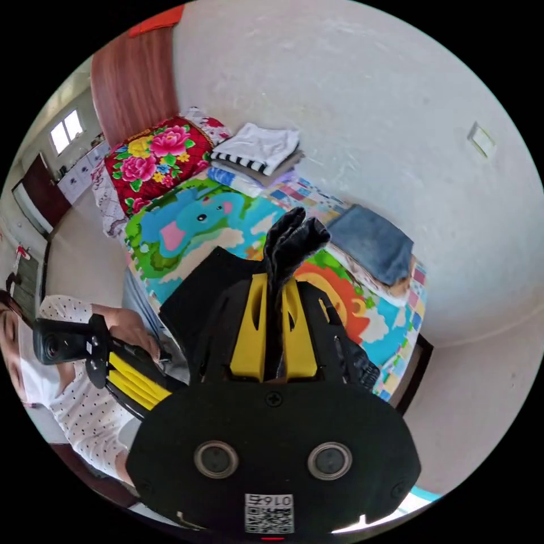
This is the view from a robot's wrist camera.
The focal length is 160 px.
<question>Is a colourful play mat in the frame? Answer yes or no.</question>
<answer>Yes</answer>
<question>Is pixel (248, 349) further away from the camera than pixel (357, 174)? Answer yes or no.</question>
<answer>No</answer>
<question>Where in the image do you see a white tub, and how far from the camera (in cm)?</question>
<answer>White tub not visible</answer>
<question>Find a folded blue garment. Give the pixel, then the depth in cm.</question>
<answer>(371, 241), 61.8 cm</answer>
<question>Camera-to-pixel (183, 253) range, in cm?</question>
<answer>64.6</answer>
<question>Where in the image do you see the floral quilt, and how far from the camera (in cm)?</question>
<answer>(152, 156), 67.8 cm</answer>
